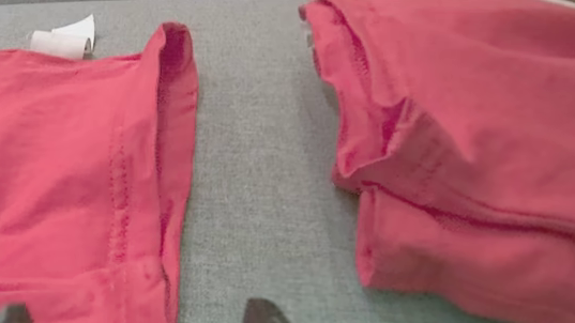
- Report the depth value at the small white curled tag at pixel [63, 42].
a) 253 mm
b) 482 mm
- a) 253 mm
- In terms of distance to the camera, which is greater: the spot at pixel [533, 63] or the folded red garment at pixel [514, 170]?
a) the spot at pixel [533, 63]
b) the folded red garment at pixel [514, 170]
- a) the spot at pixel [533, 63]
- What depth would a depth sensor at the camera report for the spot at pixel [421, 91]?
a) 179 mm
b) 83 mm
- a) 179 mm
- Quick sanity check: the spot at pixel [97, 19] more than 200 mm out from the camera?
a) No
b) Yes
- b) Yes
